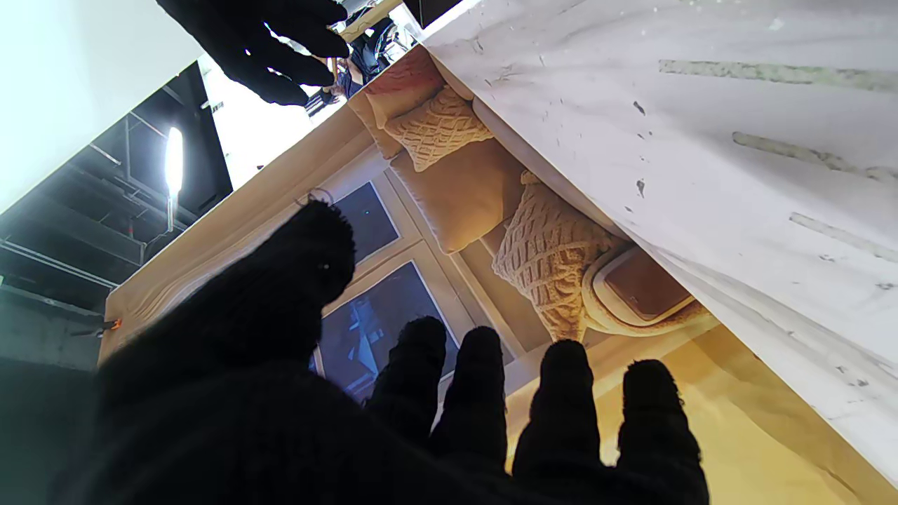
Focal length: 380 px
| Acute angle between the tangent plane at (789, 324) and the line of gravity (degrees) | 90° |
